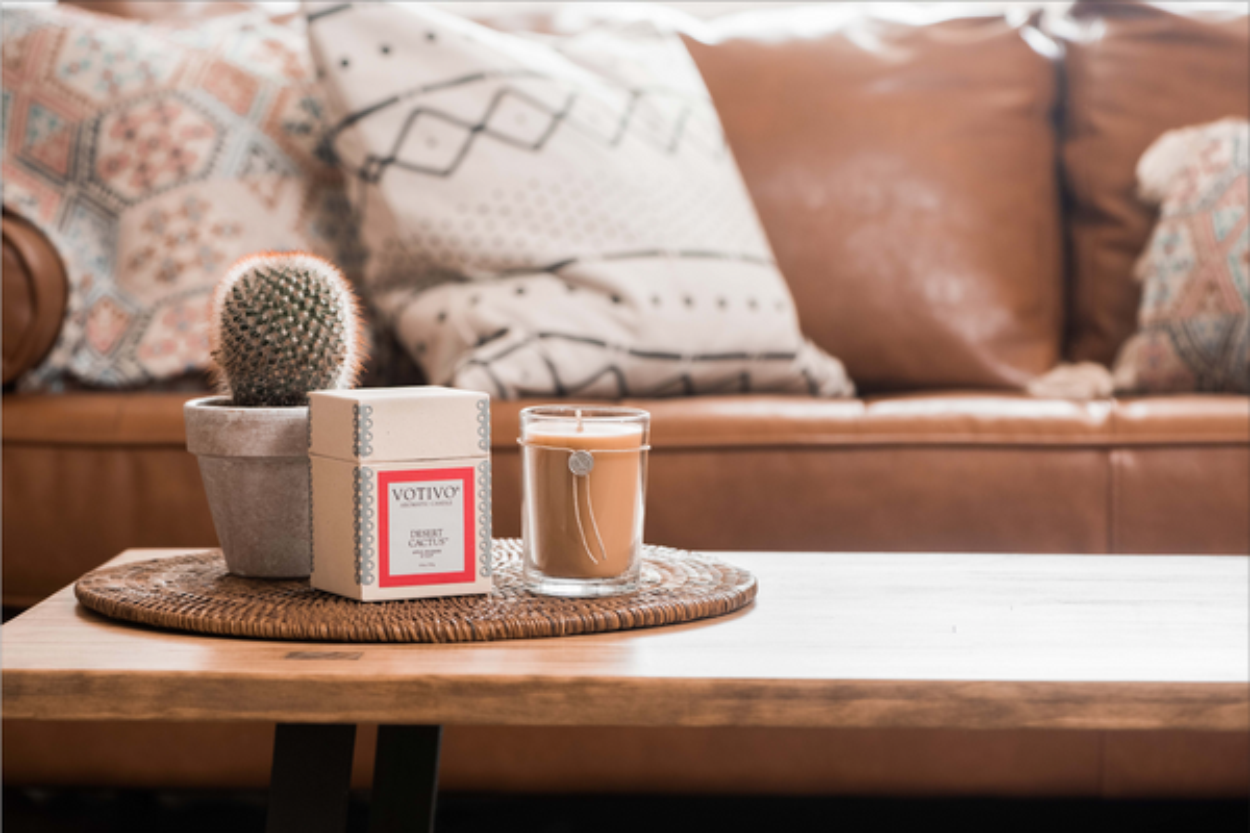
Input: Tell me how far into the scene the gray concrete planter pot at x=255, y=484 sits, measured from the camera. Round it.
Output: Roughly 105 cm from the viewpoint.
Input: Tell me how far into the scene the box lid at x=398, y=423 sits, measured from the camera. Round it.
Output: Roughly 99 cm from the viewpoint.
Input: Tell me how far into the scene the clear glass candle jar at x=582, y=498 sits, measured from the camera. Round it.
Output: Roughly 100 cm from the viewpoint.
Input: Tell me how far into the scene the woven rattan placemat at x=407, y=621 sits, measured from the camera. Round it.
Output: Roughly 95 cm from the viewpoint.
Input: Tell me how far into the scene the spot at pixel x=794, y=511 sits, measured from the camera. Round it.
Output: Roughly 154 cm from the viewpoint.
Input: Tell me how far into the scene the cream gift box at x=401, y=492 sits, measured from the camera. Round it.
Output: Roughly 99 cm from the viewpoint.
